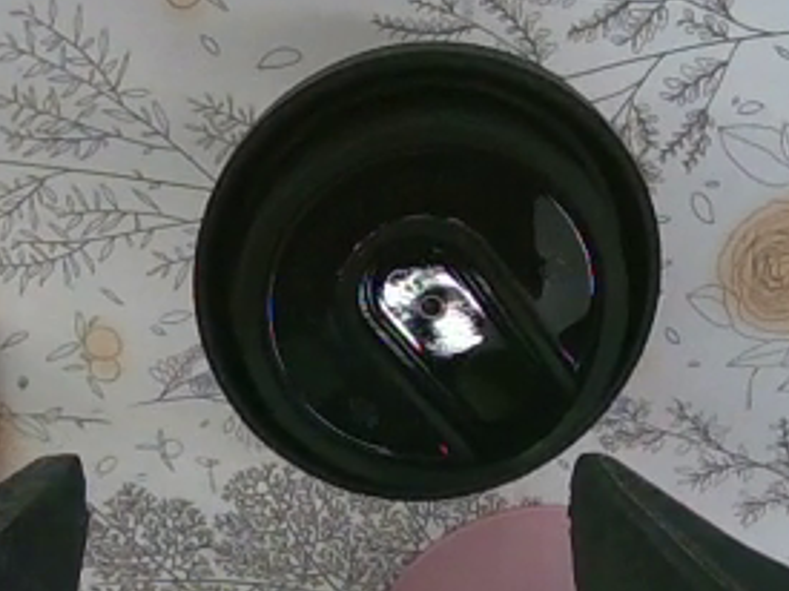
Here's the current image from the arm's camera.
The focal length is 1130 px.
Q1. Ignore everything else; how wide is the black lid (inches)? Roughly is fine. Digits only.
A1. 3

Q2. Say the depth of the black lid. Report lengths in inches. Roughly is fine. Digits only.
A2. 8

